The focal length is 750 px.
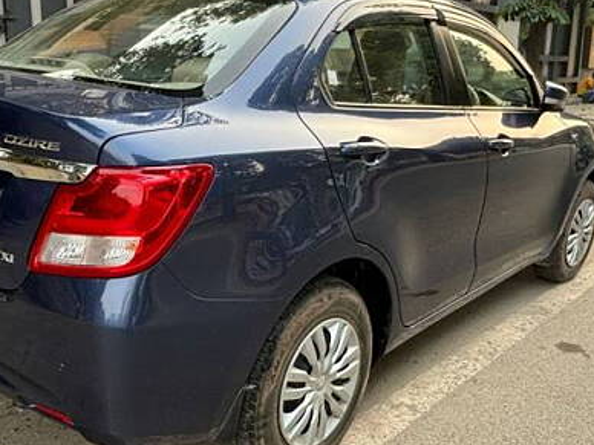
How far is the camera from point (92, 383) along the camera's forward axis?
1.99 m

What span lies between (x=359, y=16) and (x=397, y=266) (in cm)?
96

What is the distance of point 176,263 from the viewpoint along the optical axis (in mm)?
1995

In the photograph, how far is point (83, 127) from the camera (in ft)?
6.40

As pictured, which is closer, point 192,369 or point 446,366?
point 192,369

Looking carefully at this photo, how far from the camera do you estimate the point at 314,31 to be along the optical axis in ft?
8.62

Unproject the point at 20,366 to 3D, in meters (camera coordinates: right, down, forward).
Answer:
(-0.78, 0.41, 2.10)

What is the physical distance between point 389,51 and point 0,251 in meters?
1.71

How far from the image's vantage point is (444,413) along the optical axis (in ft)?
10.3

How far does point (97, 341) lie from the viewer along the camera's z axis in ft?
6.39

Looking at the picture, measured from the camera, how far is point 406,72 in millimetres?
3114

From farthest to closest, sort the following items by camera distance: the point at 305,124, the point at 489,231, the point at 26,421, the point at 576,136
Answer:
1. the point at 576,136
2. the point at 489,231
3. the point at 26,421
4. the point at 305,124

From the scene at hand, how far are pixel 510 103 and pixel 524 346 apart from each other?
1232 mm

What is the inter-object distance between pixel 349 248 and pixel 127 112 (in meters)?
0.89

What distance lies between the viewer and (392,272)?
2.84m

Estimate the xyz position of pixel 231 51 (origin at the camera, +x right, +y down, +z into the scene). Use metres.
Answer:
(-0.22, -0.57, 2.50)

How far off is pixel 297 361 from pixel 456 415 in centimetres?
98

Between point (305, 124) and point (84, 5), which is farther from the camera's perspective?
point (84, 5)

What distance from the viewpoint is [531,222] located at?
158 inches

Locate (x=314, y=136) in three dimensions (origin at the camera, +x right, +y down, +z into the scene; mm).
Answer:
(56, -277, 2436)

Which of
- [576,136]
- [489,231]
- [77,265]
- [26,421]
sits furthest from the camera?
[576,136]

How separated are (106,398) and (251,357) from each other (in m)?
0.47

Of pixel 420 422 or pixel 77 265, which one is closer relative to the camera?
pixel 77 265
